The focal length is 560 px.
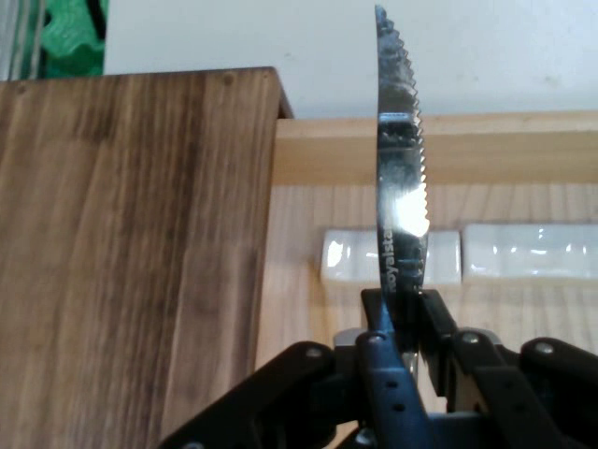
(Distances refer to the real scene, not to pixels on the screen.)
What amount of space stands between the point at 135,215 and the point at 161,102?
0.085 m

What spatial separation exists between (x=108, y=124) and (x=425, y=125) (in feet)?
0.725

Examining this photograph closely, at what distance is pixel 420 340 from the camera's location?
0.170 metres

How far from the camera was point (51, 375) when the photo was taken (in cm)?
35.7

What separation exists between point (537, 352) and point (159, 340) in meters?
0.260

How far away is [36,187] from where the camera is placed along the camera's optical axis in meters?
0.397

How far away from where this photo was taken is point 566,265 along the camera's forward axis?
40.4 centimetres

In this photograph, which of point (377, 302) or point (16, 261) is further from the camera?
point (16, 261)

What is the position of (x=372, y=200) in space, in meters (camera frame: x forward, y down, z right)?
(0.465, -0.019, 0.060)

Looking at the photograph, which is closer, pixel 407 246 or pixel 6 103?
pixel 407 246

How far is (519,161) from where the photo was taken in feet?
1.342

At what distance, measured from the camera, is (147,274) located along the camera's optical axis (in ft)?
1.191

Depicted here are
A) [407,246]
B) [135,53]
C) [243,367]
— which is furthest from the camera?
[135,53]

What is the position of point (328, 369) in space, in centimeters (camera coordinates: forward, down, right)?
(13.1, 3.4, 0.7)

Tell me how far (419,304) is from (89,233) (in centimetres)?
27.3

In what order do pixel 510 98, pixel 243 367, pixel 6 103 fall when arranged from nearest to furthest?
pixel 243 367 < pixel 6 103 < pixel 510 98

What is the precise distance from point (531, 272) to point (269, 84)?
229 mm

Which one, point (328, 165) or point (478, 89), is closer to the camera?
point (328, 165)

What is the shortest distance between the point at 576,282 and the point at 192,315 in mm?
272

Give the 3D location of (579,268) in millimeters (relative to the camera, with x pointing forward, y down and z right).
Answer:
(403, 32, 198)

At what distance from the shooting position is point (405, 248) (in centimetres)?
17.2

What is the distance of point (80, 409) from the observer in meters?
0.347

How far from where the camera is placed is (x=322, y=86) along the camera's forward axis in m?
0.537
